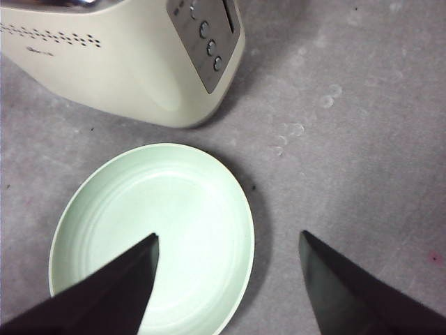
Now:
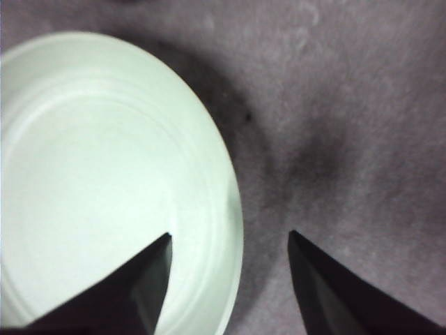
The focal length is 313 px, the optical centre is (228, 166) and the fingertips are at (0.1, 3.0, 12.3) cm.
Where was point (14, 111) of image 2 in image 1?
[117, 184]
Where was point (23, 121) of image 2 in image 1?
[120, 190]
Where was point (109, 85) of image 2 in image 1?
[176, 170]
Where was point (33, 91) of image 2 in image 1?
[131, 173]
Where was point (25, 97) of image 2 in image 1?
[125, 176]
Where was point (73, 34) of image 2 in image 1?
[157, 144]
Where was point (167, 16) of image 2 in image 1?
[211, 138]
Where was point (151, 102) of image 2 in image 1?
[201, 177]
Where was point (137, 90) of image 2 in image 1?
[193, 171]
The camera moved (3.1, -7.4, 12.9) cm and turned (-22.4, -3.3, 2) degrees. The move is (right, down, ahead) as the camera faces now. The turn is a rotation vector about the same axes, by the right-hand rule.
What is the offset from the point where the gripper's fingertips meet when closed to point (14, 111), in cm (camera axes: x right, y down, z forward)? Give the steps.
Same point in image 1: (117, 184)
Lens distortion: small
With the camera's turn undone = (117, 184) rotated by (22.4, 3.3, -2) degrees = (130, 62)
Disparity in x = 130 − 14 = 116 px
Pixels from centre = 130 − 228 = -98 px
Depth = (focal length × move right − pixels from centre × move ahead) ÷ disparity = (313 × 3.1 − (-98) × 12.9) ÷ 116 = (970.3 − (-1264.2)) ÷ 116 = 2234.5 ÷ 116 = 19.3 cm
Right of the camera = (x − centre x) × depth ÷ focal length = (14 − 228) × 19.3 ÷ 313 = -13.2 cm
Down from the camera = (y − centre y) × depth ÷ focal length = (111 − 166) × 19.3 ÷ 313 = -3.4 cm
From the fingertips = (right, down, depth) − fingertips = (-13.2, -3.4, 19.3) − (0.1, 3.0, 12.3) = (-13.3, -6.4, 7.0) cm
Between the fingers? no
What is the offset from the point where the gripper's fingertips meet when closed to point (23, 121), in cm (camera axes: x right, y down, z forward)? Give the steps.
Same point in image 1: (120, 190)
Lens distortion: small
With the camera's turn undone = (120, 190) rotated by (22.4, 3.3, -2) degrees = (134, 69)
Disparity in x = 134 − 23 = 111 px
Pixels from centre = 134 − 228 = -94 px
Depth = (focal length × move right − pixels from centre × move ahead) ÷ disparity = (313 × 3.1 − (-94) × 12.9) ÷ 111 = (970.3 − (-1212.6)) ÷ 111 = 2182.9 ÷ 111 = 19.7 cm
Right of the camera = (x − centre x) × depth ÷ focal length = (23 − 228) × 19.7 ÷ 313 = -12.9 cm
Down from the camera = (y − centre y) × depth ÷ focal length = (121 − 166) × 19.7 ÷ 313 = -2.8 cm
From the fingertips = (right, down, depth) − fingertips = (-12.9, -2.8, 19.7) − (0.1, 3.0, 12.3) = (-13.0, -5.8, 7.4) cm
Between the fingers? no
